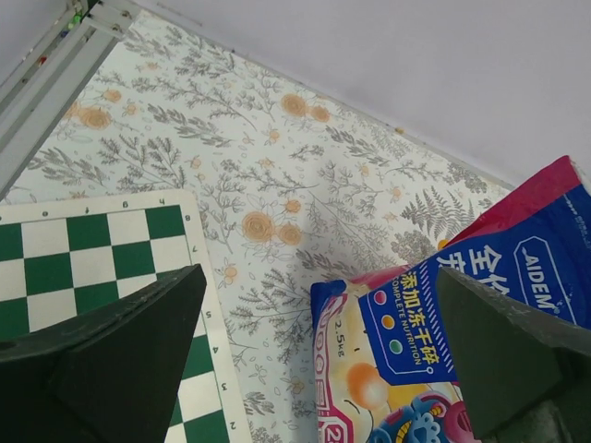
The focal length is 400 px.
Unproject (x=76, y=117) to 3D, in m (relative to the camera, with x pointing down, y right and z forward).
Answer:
(-0.116, -0.245, 0.462)

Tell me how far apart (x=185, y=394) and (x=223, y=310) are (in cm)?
8.8

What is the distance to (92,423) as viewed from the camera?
0.082 meters

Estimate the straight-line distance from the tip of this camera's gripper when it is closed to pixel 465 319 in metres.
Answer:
0.055

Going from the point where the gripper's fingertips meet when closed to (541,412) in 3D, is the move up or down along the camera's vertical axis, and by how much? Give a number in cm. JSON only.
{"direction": "down", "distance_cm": 1.8}

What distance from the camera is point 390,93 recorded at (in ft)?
1.939

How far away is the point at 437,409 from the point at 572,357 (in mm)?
248

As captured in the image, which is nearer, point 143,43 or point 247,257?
point 247,257

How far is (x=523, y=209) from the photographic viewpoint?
0.791 ft

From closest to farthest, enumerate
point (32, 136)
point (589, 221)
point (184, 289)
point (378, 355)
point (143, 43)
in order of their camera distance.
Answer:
point (184, 289), point (589, 221), point (378, 355), point (32, 136), point (143, 43)

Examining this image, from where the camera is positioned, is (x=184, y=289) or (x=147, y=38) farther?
(x=147, y=38)

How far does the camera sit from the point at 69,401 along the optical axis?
0.245 ft

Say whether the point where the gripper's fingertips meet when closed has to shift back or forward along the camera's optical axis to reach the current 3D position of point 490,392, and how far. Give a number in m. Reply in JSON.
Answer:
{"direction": "back", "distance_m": 0.051}

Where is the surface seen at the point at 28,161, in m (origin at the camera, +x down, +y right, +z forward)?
(-0.062, -0.277, 0.431)

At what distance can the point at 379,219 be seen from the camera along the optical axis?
21.47 inches

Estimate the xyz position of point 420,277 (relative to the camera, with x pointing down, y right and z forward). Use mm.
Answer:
(42, 93, 289)

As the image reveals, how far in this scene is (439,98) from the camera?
1.884 ft

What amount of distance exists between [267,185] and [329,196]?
0.085m

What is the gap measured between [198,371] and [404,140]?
0.448 meters

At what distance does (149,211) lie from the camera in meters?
0.445

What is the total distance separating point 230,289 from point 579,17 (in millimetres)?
500

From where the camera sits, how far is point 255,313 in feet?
1.440

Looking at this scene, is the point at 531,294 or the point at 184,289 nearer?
the point at 184,289

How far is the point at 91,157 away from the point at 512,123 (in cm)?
57.1

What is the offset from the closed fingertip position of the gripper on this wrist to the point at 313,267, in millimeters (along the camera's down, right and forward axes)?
(35, 14, 335)

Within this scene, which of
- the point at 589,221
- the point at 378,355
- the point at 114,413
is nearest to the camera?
the point at 114,413

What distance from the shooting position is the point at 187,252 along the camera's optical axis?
441 mm
